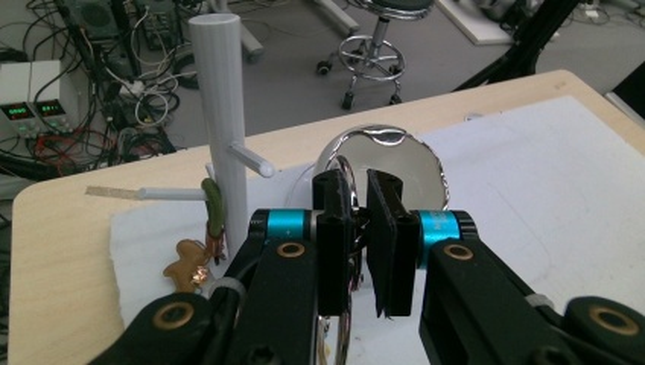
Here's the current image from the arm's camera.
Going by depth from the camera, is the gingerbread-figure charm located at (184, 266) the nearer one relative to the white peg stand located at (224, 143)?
no
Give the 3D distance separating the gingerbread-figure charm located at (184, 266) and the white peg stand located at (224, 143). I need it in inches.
7 in
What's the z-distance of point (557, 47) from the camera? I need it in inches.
83 in
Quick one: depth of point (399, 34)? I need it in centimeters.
190 cm
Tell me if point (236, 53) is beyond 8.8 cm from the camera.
yes
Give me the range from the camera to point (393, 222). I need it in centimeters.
8 cm
